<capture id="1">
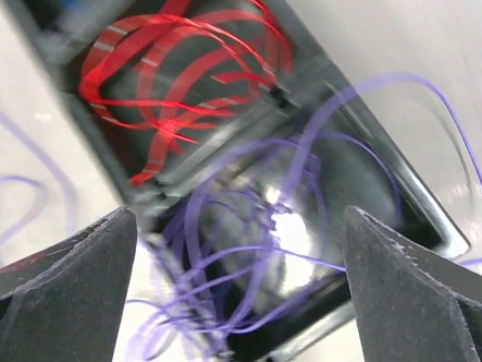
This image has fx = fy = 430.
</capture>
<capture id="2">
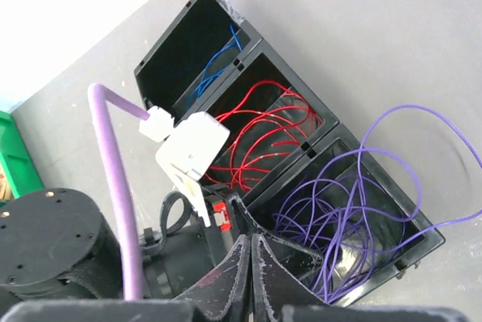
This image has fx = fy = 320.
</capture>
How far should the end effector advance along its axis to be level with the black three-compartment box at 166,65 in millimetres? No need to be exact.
299
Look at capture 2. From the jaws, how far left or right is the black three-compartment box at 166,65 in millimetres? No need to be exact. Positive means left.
111
